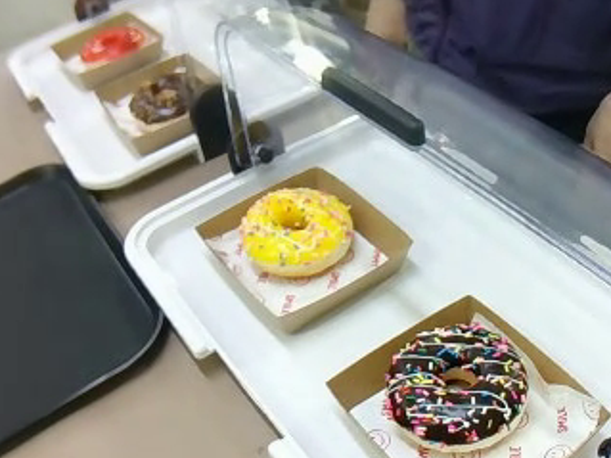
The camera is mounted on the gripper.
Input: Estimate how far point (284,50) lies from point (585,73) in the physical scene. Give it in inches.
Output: 16.4 inches
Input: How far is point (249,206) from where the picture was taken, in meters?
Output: 0.618 meters
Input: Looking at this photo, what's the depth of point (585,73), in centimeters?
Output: 71.8 centimeters
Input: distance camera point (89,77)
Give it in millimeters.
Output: 864 millimeters
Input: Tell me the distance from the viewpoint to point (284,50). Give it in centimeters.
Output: 46.3 centimeters
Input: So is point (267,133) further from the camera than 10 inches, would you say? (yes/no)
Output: yes
